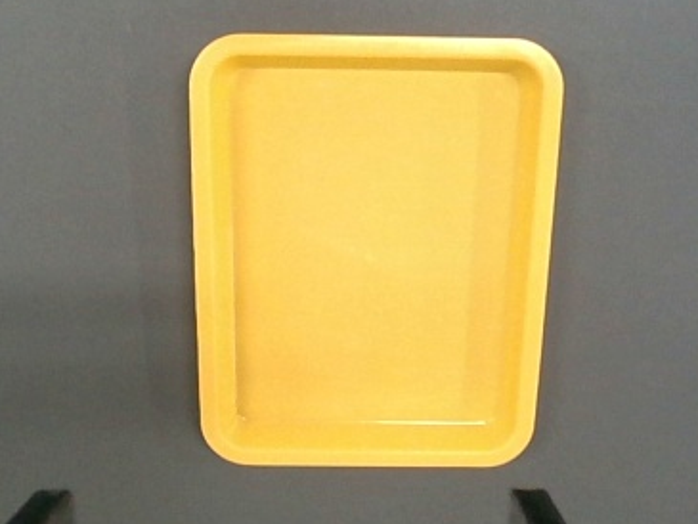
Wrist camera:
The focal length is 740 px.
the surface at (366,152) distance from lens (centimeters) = 56.2
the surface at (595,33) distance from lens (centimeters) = 54.5
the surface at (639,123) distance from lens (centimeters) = 56.3
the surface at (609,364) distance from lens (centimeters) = 61.2
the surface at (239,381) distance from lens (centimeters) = 60.7
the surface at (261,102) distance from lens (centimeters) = 55.0
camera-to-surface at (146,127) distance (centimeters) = 55.4
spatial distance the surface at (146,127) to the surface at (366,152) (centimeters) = 16.7
